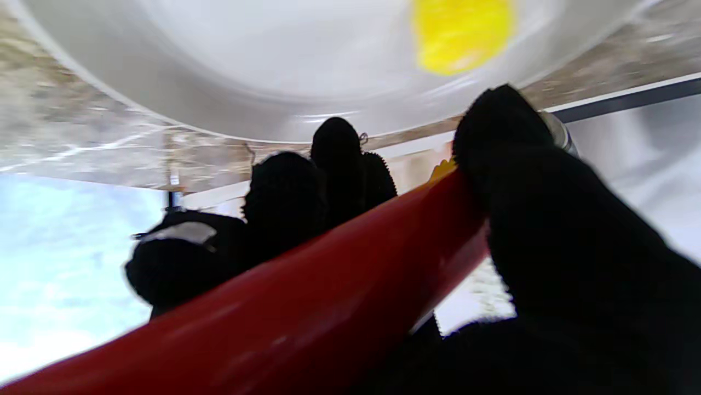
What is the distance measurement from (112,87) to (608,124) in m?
0.558

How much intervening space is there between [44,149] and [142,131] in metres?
0.110

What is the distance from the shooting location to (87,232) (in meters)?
2.257

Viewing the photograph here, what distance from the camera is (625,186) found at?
0.410m

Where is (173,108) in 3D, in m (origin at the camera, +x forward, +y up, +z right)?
(0.183, 0.053, -0.102)

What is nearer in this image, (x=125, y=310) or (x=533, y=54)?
(x=533, y=54)

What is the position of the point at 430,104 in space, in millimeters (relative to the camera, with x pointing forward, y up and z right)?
(238, 73, 72)

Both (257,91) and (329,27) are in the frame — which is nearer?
(329,27)

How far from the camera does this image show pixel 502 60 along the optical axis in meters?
0.192

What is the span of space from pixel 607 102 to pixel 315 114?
0.360 metres

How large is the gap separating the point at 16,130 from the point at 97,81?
20.1 cm

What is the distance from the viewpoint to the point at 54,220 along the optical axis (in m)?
2.355

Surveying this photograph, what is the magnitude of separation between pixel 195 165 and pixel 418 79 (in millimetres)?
327

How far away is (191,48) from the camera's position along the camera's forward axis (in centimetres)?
16.6

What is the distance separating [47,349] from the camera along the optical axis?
6.987 ft

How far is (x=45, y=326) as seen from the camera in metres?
2.186

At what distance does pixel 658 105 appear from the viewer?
39.2cm

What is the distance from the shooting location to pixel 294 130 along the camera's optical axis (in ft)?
0.804

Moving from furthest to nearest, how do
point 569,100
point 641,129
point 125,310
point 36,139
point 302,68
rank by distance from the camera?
point 125,310 → point 641,129 → point 569,100 → point 36,139 → point 302,68

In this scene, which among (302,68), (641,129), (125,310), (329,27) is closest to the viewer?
(329,27)

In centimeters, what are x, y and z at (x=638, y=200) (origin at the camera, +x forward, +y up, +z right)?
(40.2, -0.6, 40.6)

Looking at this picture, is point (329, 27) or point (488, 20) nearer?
point (488, 20)

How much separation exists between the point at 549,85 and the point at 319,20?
248 mm
